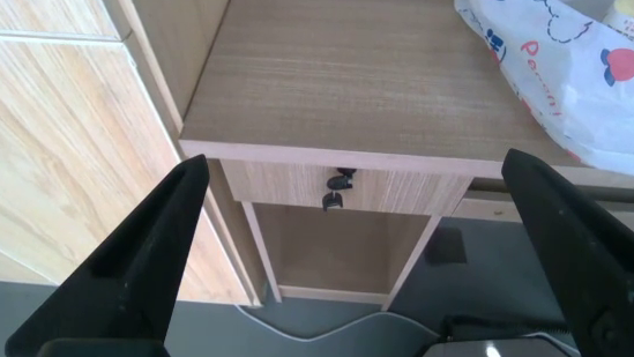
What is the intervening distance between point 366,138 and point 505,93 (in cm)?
17.8

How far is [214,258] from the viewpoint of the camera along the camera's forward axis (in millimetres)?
660

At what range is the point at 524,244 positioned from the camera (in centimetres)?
108.6

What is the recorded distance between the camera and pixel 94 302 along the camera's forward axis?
0.242 feet

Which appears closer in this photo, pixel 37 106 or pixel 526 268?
pixel 37 106

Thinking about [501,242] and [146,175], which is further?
[501,242]

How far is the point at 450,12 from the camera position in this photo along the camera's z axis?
0.509 m

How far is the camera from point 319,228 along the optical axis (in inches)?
37.92

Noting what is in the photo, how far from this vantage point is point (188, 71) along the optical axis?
399mm

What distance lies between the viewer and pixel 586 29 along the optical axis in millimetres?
314

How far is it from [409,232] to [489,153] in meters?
0.324

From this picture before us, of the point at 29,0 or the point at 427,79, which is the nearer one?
the point at 29,0

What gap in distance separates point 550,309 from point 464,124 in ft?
2.761

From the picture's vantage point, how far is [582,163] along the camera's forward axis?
37.0cm

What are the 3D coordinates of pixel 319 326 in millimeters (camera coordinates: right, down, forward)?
(6, 378, 952)

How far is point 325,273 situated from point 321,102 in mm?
576

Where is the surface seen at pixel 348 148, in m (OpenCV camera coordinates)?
(0.031, -0.029, 0.375)

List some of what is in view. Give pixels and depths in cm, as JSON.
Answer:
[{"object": "small dark key", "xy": [340, 186], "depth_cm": 41.6}]
